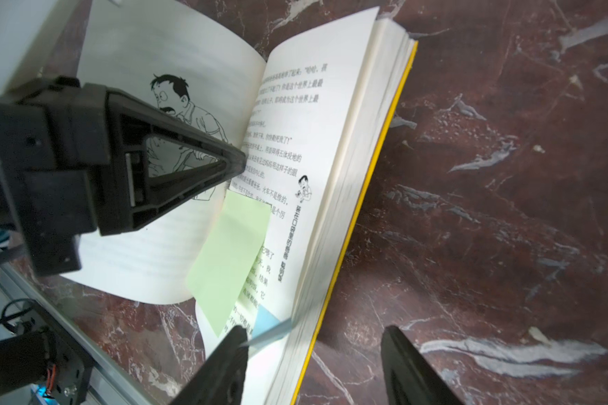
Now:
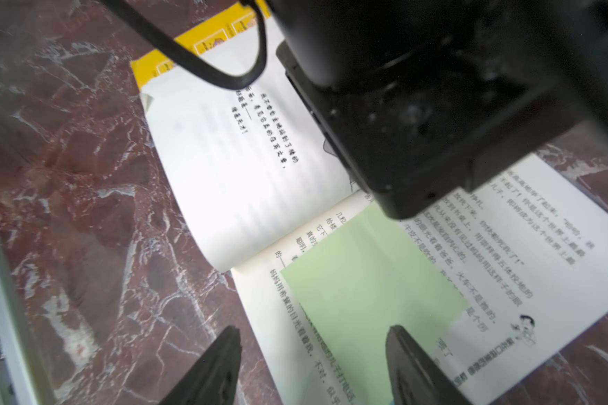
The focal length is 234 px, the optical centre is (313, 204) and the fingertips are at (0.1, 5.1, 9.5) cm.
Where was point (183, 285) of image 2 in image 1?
[195, 324]
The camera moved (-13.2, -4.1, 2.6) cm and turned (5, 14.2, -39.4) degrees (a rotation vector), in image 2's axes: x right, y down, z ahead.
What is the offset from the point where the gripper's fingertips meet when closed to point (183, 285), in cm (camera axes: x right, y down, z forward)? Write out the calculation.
Same point in image 1: (195, 324)
Lens distortion: small
With the camera's turn undone = (195, 324) rotated by (-5, -14.2, 39.4) degrees = (31, 225)
Parallax in x = 31 - 183 = -152 px
Pixels from centre = 31 - 313 = -282 px
Depth = (focal length × move right - pixels from centre × move ahead) / parallax = (234 × (-13.2) - (-282) × 2.6) / (-152) = (-3088.8 - (-733.2)) / (-152) = -2355.6 / (-152) = 15.5 cm
Right of the camera ≈ -8.6 cm
Down from the camera ≈ 5.1 cm
Offset = (right, down, depth) - fingertips = (-8.6, 5.1, 15.5) - (0.1, 5.1, 9.5) = (-8.7, 0.0, 6.0) cm
If I closed now, would that point be between the fingertips? no
